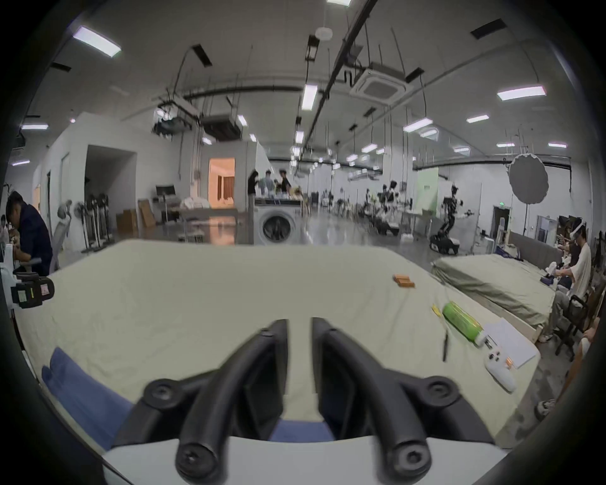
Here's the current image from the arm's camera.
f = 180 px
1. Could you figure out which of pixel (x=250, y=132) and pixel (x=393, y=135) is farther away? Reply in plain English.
Farther: pixel (x=250, y=132)
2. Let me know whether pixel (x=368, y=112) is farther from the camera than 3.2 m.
yes
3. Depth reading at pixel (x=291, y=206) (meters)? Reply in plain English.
About 2.17 m from the camera.
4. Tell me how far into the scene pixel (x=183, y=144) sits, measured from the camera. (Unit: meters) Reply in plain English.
It's 5.17 m away.
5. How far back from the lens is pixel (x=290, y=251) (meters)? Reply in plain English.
I'd estimate 1.02 m.
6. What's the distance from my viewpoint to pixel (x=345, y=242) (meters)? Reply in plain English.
Estimated at 3.77 m.
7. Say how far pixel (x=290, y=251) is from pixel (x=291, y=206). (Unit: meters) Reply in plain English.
It comes to 1.26 m.
